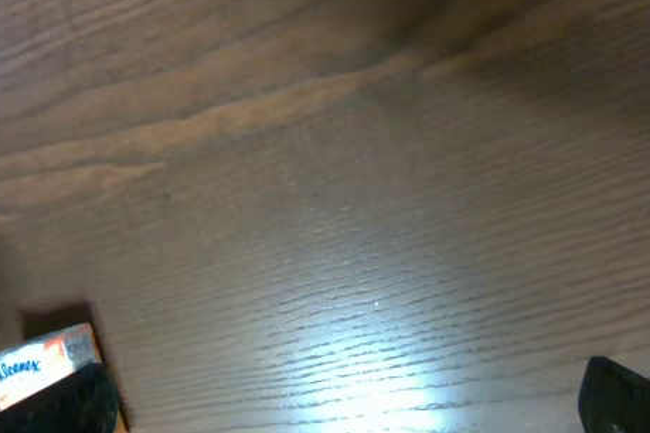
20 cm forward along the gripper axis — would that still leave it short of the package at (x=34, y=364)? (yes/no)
No
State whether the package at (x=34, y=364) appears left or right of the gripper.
Left
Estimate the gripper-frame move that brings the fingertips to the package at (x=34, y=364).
Left 16.4 cm, then down 9.3 cm, then forward 11.9 cm
